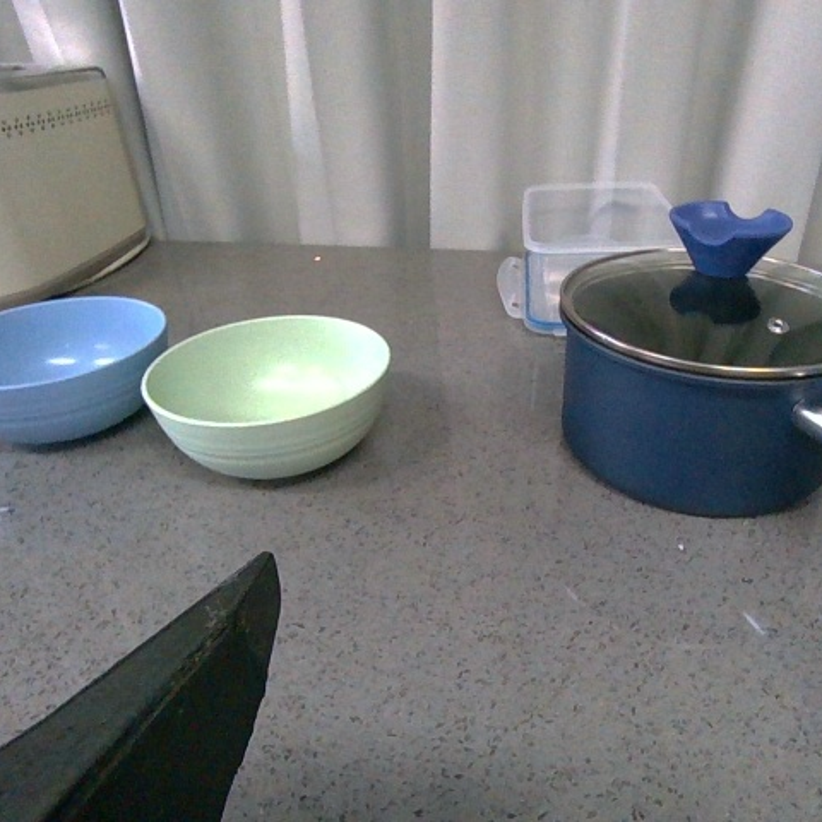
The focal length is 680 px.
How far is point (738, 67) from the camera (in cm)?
65.6
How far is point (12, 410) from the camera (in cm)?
37.4
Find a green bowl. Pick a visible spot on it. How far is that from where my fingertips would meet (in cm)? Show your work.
Where the fingertips would meet: pixel (543, 572), depth ≈ 10.0 cm
Green bowl: pixel (268, 398), depth ≈ 44.3 cm
Ahead = object depth - fingertip depth = 44.3 - 10.0 = 34.3 cm
Right of the fingertips ≈ -15.2 cm
Down from the fingertips ≈ -3.6 cm
Total distance = sqrt(ahead^2 + right^2 + down^2) = sqrt(34.3^2 + (-15.2)^2 + (-3.6)^2) = 37.7 cm
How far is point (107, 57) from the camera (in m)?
0.71
